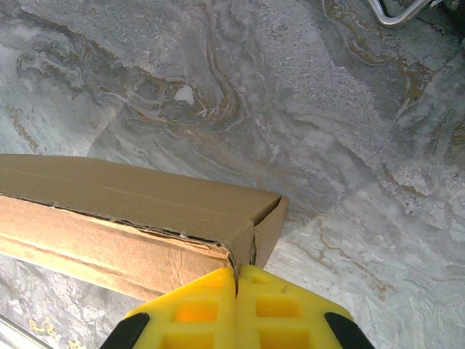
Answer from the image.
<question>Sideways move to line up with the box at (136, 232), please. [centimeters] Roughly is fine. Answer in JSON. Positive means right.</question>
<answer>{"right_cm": -4}</answer>
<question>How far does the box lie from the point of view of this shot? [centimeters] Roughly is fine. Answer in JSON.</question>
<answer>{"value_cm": 10}</answer>
